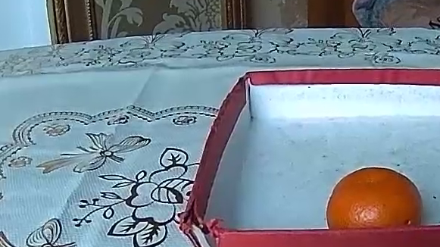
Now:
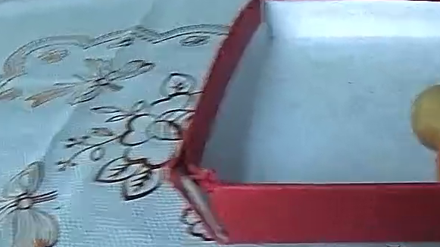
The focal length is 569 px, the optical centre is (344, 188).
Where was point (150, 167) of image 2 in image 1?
[156, 224]
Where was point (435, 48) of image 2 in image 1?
[397, 125]
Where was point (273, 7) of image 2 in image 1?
[254, 91]
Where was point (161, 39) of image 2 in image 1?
[155, 118]
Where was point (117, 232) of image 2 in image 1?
out of view
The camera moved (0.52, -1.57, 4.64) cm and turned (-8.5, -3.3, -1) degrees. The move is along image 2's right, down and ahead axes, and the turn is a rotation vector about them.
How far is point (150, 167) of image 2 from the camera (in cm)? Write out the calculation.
Same point in image 1: (156, 224)
Lens distortion: too large to triangulate
Estimated depth ≈ 23.8 cm
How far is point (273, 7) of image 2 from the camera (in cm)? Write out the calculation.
Same point in image 1: (254, 91)
Lens distortion: too large to triangulate
Estimated depth ≈ 32.9 cm
